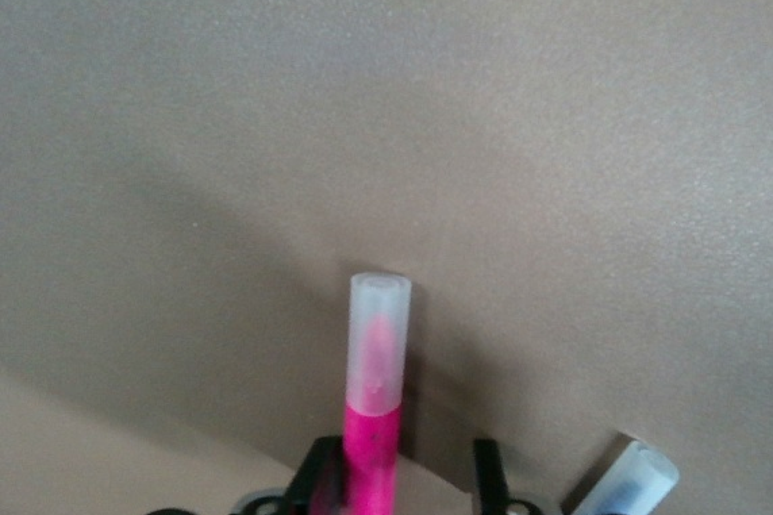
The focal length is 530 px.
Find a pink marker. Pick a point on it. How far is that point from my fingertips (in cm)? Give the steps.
Where the fingertips would meet: pixel (403, 490), depth ≈ 16.4 cm
Pink marker: pixel (380, 293), depth ≈ 13.2 cm
Forward = object depth - fingertip depth = 13.2 - 16.4 = -3.2 cm
Right of the fingertips ≈ -0.4 cm
Down from the fingertips ≈ -6.2 cm
Distance = √(forward² + right² + down²) = √((-3.2)² + (-0.4)² + (-6.2)²) = 7.0 cm
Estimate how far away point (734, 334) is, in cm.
13.5
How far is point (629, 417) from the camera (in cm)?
14.5
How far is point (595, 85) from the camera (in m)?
0.119
